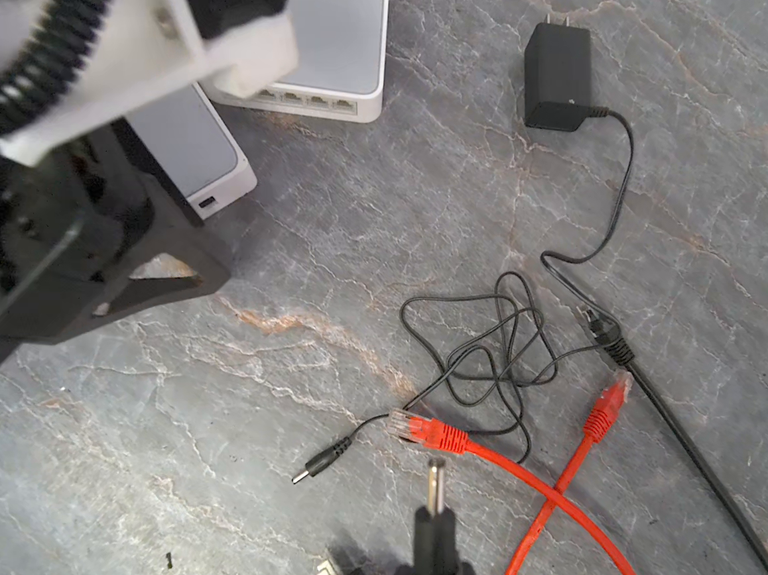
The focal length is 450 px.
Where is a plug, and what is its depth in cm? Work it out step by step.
Position in the image: (556, 56)
Endpoints: (525, 77), (591, 76)
Size in pixels = sqrt((591 - 525)^2 + (77 - 76)^2) = 66 px
Physical size ≈ 3.9 cm
Distance from the camera = focal length * physical size / size in pixels = 450 * 3.9 / 66 = 26.6 cm
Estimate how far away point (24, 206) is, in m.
0.125
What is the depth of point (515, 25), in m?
0.293
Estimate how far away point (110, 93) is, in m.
0.124
